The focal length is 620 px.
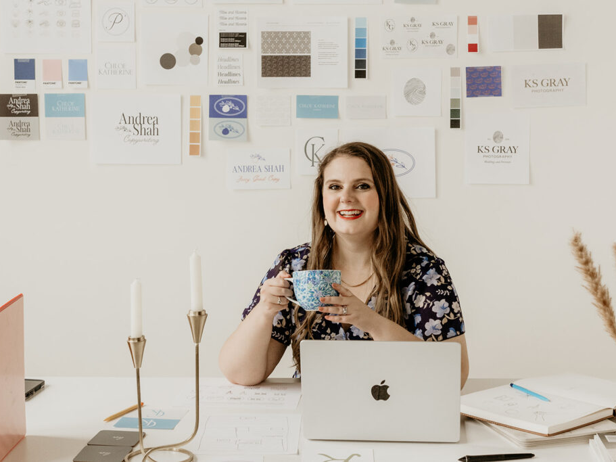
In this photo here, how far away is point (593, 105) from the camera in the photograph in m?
2.54

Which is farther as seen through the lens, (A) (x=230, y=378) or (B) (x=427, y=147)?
(B) (x=427, y=147)

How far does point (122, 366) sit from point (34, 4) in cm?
156

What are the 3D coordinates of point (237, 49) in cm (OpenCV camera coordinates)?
(-29, -75, 258)

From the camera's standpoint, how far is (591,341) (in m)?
2.61

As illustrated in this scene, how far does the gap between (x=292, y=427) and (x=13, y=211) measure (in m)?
1.90

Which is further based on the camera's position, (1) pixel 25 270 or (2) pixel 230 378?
(1) pixel 25 270

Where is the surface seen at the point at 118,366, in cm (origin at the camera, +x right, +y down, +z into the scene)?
(-81, 58, 270)

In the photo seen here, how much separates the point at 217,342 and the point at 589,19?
2.04m

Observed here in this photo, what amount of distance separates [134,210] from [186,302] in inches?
17.6

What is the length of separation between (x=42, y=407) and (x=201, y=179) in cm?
133

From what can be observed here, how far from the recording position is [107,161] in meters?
2.63

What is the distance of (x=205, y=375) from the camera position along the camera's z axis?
105 inches

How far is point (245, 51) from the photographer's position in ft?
8.48

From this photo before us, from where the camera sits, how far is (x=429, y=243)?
8.56 feet

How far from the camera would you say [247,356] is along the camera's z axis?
1.61 metres

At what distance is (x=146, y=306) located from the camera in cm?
267

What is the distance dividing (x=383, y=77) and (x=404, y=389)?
1.68 meters

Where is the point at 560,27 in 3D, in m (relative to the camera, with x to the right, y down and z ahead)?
(1.03, -0.83, 2.52)

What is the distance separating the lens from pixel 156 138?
2616mm
